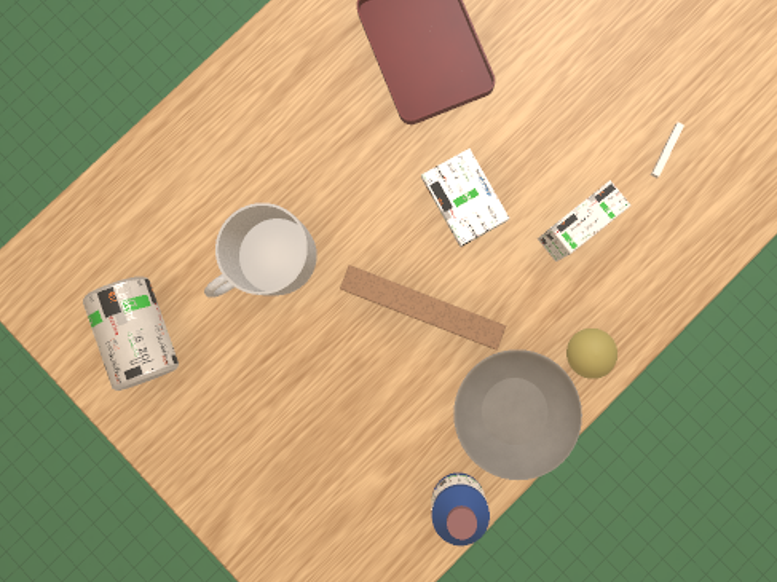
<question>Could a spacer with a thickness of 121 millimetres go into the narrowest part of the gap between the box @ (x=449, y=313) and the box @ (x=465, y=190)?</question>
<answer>No.</answer>
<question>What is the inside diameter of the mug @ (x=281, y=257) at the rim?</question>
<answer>92 millimetres.</answer>
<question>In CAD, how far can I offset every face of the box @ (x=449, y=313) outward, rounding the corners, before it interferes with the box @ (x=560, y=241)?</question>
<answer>100 millimetres.</answer>
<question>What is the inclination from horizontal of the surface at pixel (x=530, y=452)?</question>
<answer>35°.</answer>
